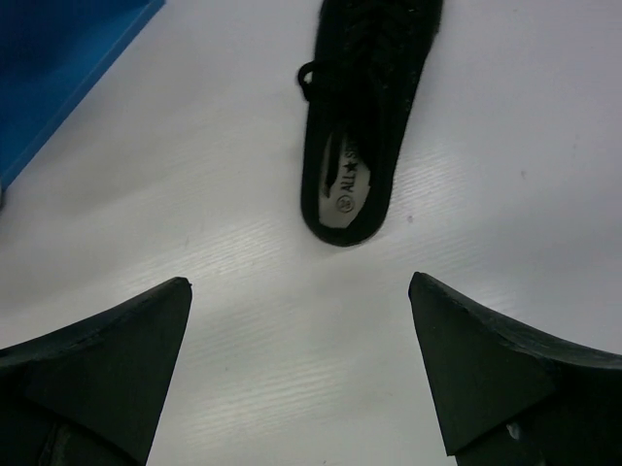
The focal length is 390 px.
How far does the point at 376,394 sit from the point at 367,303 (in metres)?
0.071

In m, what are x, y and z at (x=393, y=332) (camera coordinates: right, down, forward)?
(0.062, 0.075, 0.296)

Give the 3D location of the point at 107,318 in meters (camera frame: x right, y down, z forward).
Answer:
(-0.053, 0.022, 0.099)

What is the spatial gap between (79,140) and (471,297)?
1.152 feet

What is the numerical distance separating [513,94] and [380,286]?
18.0cm

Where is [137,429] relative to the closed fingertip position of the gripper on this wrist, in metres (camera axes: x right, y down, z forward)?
(-0.043, 0.034, -0.045)

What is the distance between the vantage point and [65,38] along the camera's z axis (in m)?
0.322

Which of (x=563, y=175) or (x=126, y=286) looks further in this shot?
(x=126, y=286)

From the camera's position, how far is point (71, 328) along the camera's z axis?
9.3cm

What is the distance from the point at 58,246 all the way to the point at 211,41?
0.719 feet

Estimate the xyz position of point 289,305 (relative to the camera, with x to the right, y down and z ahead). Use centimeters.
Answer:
(-1.9, 5.5, 30.6)

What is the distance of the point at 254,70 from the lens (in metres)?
0.315

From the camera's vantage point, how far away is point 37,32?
325mm

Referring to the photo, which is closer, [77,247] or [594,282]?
[594,282]

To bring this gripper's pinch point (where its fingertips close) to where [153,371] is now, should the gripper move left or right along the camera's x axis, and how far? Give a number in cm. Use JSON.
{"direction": "left", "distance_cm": 4.3}

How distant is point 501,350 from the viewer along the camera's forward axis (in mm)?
78

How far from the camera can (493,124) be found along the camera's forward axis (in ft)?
0.961

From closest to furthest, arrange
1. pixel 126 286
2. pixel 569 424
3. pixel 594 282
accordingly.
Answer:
1. pixel 569 424
2. pixel 594 282
3. pixel 126 286

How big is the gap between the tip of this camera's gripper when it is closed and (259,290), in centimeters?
16.6

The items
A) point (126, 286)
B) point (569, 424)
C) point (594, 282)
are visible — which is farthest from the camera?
point (126, 286)

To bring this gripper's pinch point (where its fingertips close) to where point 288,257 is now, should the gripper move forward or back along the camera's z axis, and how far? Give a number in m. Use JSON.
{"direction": "forward", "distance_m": 0.158}

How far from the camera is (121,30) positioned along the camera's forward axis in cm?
31.8

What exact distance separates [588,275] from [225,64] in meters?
0.328

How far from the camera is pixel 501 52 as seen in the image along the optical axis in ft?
0.965

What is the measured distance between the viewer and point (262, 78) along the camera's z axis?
314 millimetres

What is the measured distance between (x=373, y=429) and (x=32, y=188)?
1.157 ft

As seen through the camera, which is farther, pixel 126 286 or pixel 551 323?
pixel 126 286
